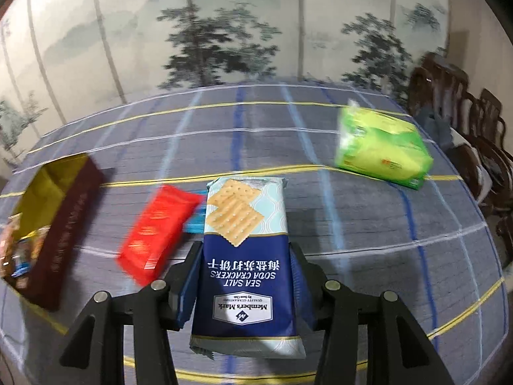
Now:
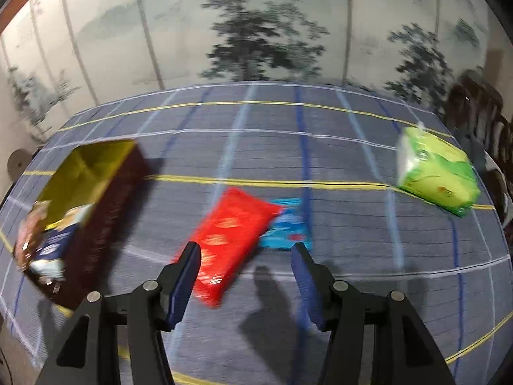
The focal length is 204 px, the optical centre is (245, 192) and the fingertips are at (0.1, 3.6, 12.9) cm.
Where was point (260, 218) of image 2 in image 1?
[185, 208]
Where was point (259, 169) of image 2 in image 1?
[194, 166]
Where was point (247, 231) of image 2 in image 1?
[173, 221]
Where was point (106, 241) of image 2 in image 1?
[68, 243]
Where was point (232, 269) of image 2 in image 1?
[162, 255]
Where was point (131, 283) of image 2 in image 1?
[89, 277]
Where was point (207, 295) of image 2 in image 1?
[144, 281]
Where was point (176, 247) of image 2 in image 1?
[122, 242]
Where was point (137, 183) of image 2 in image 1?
[91, 192]
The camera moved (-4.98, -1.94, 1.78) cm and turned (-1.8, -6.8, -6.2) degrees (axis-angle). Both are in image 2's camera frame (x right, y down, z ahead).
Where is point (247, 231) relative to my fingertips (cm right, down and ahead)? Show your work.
In image 1: (173, 221)
Lens distortion: too large to triangulate
Depth by eye ≈ 17.3 cm
Right of the camera = (x - centre x) * depth / focal length = (247 - 245) * 17.3 / 204 = 0.2 cm
Down from the camera = (y - centre y) * depth / focal length = (231 - 192) * 17.3 / 204 = 3.3 cm
From the fingertips = (right, down, depth) - fingertips = (0.2, 3.3, 17.3) - (0.1, 3.6, 12.9) = (0.1, -0.3, 4.4) cm
Between the fingers? no
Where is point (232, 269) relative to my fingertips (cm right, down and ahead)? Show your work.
In image 1: (162, 255)
Lens distortion: too large to triangulate
Depth by eye ≈ 16.2 cm
Right of the camera ≈ -1.1 cm
Down from the camera ≈ 6.5 cm
From the fingertips = (right, down, depth) - fingertips = (-1.1, 6.5, 16.2) - (0.1, 3.6, 12.9) = (-1.2, 2.9, 3.3) cm
Between the fingers? no
